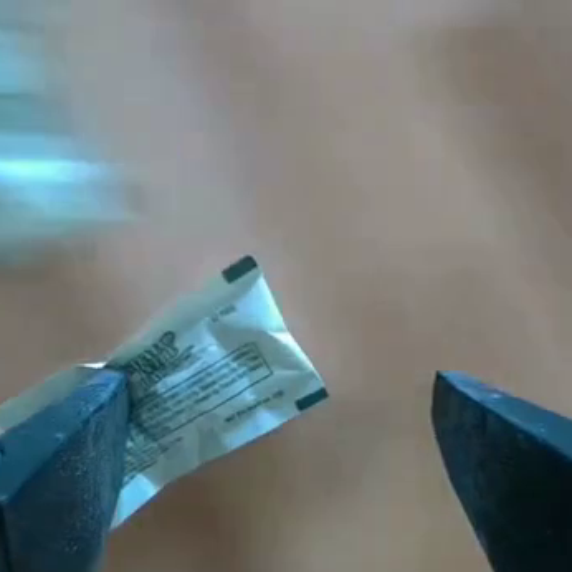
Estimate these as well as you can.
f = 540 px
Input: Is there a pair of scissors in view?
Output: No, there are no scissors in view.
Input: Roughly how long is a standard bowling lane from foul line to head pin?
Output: It's about 18.3 metres, or 60 feet.
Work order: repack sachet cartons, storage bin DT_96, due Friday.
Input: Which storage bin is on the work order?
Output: Bin DT_96
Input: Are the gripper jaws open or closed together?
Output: They're open, with a clear gap between the two tips.
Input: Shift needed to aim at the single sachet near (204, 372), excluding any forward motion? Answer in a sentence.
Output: Getting the TCP in line with the single sachet near (204, 372) takes 16mm to the left and 12mm up.
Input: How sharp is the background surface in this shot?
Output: It's quite blurry, with only soft brown patches visible.
